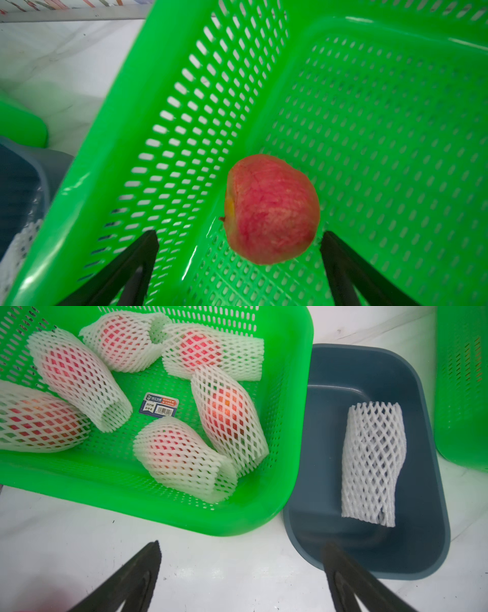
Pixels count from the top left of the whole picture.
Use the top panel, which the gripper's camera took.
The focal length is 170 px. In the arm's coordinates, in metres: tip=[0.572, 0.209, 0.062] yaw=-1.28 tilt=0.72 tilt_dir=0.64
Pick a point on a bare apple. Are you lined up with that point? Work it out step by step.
Bare apple: at (272, 209)
Spot straight below the gripper: (239, 244)
Error right in the picture ≈ 0.020 m
Error up in the picture ≈ 0.021 m
Picture right, in the arm's axes = (cos(yaw), sin(yaw)) = (cos(-1.28), sin(-1.28)) = (0.287, -0.958)
Picture up, in the arm's axes = (-sin(yaw), cos(yaw)) = (0.958, 0.287)
Move = error right * picture right + error up * picture up = 0.020 * (0.287, -0.958) + 0.021 * (0.958, 0.287) = (0.026, -0.013) m
Goal = tip + move = (0.572, 0.209) + (0.026, -0.013) = (0.598, 0.196) m
Distance to move = sqrt(0.026^2 + (-0.013)^2) = 0.029 m
Lined up (within 0.02 m)? 0.029 >= 0.02, so no
